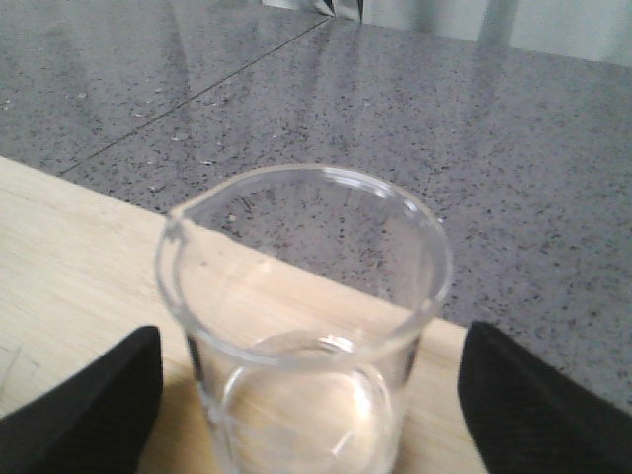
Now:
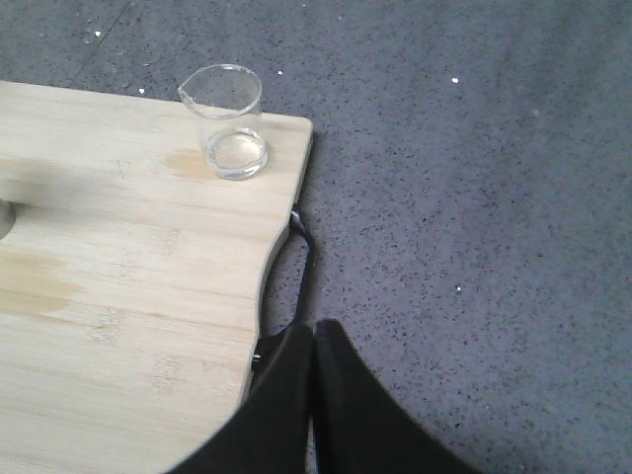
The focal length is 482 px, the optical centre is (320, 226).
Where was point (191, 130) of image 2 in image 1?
[221, 311]
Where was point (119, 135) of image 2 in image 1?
[63, 286]
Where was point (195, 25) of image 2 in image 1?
[307, 121]
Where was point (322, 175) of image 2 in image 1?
out of view
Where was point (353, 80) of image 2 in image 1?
[601, 266]
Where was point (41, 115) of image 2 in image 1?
out of view
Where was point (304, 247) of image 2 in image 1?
out of view
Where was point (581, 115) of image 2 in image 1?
out of view
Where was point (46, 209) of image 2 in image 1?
out of view
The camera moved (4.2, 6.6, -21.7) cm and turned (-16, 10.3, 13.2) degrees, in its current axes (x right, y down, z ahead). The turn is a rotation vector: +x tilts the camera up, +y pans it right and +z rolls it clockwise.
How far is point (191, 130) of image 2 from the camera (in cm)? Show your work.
In image 1: (221, 311)
Lens distortion: small
Without the rotation = (221, 311) rotated by (16, -10.3, -13.2) degrees = (137, 208)
Disparity in y = 208 − 130 = 78 px
Pixels from centre = 208 − 226 = -18 px
Depth = (focal length × move down − pixels from centre × move ahead) ÷ disparity = (482 × 6.6 − (-18) × (-21.7)) ÷ 78 = (3181.2 − 390.6) ÷ 78 = 2790.6 ÷ 78 = 35.8 cm
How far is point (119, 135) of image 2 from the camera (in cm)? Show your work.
In image 1: (63, 286)
Lens distortion: small
Without the rotation = (63, 286) rotated by (16, -10.3, -13.2) degrees = (-49, 225)
Disparity in x = -49 − 119 = -168 px
Pixels from centre = -49 − 320 = -369 px
Depth = (focal length × move right − pixels from centre × move ahead) ÷ disparity = (482 × 4.2 − (-369) × (-21.7)) ÷ (-168) = (2024.4 − 8007.3) ÷ (-168) = -5982.9 ÷ (-168) = 35.6 cm
